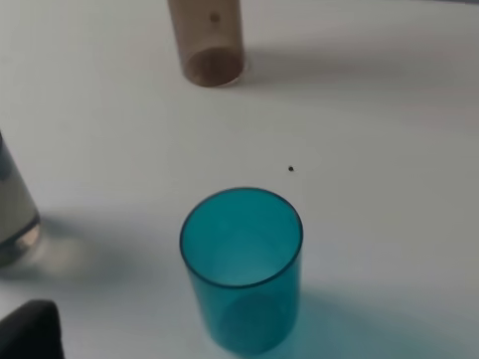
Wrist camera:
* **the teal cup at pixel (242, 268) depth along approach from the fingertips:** 25.6 cm
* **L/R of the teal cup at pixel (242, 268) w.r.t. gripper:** left
